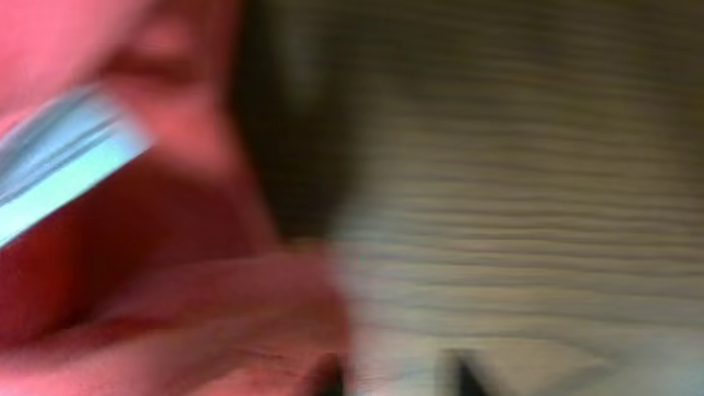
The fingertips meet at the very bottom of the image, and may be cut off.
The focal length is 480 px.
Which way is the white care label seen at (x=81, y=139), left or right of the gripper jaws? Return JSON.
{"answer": "left"}
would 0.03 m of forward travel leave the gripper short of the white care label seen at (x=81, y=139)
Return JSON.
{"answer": true}
